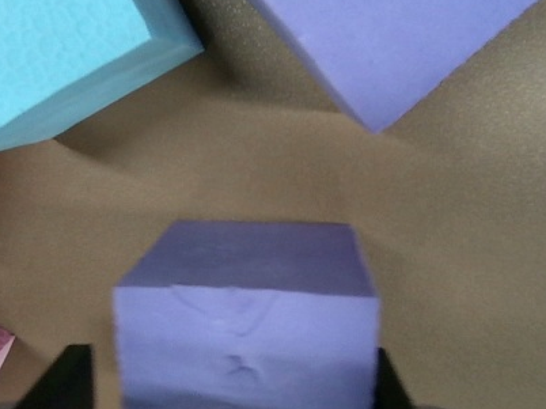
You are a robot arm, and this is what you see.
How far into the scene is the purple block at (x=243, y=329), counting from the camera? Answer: The purple block at (x=243, y=329) sits about 11.9 cm away.
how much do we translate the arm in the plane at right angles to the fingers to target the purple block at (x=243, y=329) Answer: You'd go 0.7 cm to the right and 3.3 cm up.
